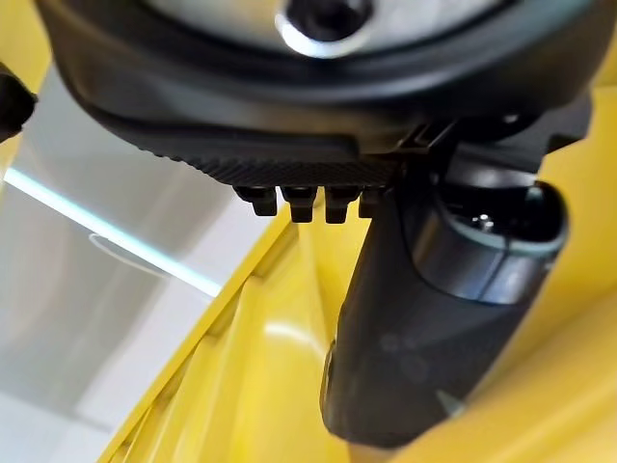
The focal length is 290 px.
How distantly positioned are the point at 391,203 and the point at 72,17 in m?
0.067

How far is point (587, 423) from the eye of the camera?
58mm

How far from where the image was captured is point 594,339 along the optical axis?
82mm

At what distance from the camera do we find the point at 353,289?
9.3cm

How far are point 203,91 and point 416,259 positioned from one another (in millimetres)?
53

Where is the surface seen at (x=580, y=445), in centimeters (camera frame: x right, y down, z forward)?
(6.5, 5.1, 7.2)

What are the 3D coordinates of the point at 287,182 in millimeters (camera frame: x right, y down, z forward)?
(-11, -19, 95)

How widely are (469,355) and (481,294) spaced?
13 millimetres

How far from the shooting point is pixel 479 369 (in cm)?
6.9

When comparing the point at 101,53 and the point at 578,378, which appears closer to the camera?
the point at 101,53

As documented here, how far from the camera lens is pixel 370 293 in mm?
79

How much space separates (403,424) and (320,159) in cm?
9.8

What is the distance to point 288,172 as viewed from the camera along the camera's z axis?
0.283 feet

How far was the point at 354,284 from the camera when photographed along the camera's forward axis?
92mm

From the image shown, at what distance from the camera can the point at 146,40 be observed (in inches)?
1.77

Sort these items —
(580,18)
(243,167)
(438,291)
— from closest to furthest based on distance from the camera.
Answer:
(580,18)
(438,291)
(243,167)

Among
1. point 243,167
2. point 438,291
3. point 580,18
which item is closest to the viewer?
point 580,18

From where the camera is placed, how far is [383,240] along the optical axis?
7.3 cm

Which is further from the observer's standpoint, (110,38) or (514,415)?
(514,415)

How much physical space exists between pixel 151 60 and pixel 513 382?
10.4 cm

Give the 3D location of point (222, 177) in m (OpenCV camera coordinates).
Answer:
(-0.033, -0.021, 0.096)

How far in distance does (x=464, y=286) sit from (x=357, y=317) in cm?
3.7

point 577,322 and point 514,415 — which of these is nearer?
point 514,415
